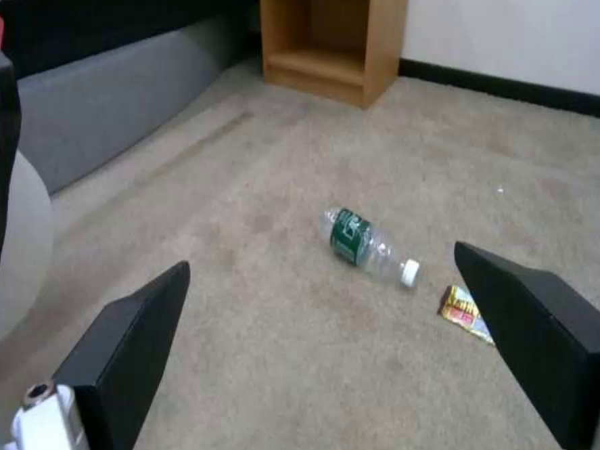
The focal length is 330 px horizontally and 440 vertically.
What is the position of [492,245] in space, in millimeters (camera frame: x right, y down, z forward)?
(359, 28, 624)

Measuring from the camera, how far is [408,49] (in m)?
1.223

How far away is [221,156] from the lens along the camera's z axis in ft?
2.813

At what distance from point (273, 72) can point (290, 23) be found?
0.558 ft

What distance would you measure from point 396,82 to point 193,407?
1082mm

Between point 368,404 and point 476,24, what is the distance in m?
1.052

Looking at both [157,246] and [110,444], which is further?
[157,246]

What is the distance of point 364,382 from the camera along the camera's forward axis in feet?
1.445

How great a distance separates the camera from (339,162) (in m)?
0.833

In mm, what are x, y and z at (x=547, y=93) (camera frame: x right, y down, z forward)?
(776, -309, 1047)

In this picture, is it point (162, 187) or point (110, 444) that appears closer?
point (110, 444)

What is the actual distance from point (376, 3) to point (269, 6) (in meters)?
0.374

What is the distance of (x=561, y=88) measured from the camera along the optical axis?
3.370ft

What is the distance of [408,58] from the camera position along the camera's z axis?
1.236 m

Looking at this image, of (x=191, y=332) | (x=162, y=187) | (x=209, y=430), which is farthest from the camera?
(x=162, y=187)

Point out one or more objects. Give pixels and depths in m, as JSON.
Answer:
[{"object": "bottle", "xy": [367, 245], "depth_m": 0.554}]

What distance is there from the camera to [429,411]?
414 millimetres

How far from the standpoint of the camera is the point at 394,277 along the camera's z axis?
0.550 metres
